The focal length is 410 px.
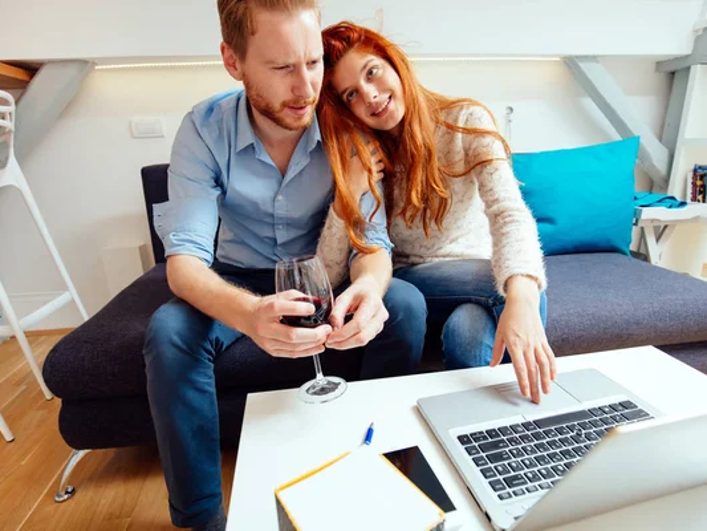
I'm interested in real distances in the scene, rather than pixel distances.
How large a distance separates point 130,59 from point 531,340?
1.72m

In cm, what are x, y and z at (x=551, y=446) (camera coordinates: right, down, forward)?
(25, 23, 52)

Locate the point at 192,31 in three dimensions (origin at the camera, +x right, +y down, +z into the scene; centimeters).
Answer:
(-61, -88, 153)

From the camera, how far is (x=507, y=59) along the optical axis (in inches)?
73.0

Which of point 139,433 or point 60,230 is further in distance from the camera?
point 60,230

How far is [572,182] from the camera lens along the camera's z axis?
1516 millimetres

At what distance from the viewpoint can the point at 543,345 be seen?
0.66 meters

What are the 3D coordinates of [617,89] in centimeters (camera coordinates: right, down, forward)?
(119, -79, 186)

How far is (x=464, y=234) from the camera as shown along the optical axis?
116 centimetres

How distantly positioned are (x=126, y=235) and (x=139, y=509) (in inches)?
49.7

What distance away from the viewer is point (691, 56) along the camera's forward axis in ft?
6.12

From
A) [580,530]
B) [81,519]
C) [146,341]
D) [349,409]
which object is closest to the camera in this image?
[580,530]

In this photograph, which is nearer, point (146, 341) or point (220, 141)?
point (146, 341)

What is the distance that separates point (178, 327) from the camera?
79 cm

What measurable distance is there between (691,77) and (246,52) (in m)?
2.07

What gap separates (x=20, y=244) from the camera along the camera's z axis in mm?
1841

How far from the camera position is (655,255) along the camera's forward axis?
174 cm

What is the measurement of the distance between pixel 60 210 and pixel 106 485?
4.26ft

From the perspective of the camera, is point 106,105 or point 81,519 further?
point 106,105

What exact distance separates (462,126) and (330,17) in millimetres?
914

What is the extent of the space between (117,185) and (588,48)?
6.99 ft

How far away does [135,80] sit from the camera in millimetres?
1703

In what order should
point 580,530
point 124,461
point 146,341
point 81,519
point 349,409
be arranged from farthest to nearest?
point 124,461 → point 81,519 → point 146,341 → point 349,409 → point 580,530
